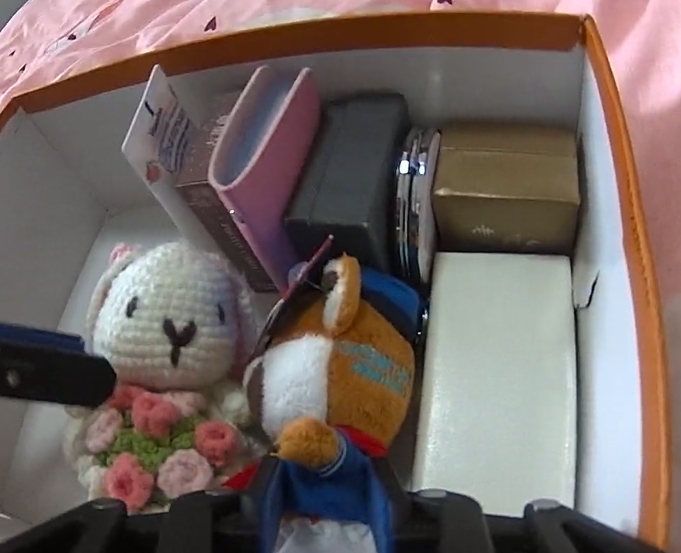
Prompt: Need the farther of the spot at 361,130 and the spot at 635,514 from the camera. Answer in JSON.
Response: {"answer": "spot at 361,130"}

Prompt: From where the camera stands, is the spot at 84,137 or the spot at 276,0 closer? Answer in JSON.
Response: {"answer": "spot at 84,137"}

Prompt: Nearer to camera: the spot at 481,472, or the spot at 650,528? Answer in JSON.
Response: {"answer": "spot at 650,528"}

Prompt: What's the range from the camera to the spot at 661,325 in metres? Answer in JSON.
Response: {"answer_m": 0.101}

Prompt: Please determine how far apart the spot at 481,472 and the spot at 276,0 are. I need it in metres. Answer in JSON.
Response: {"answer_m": 0.335}

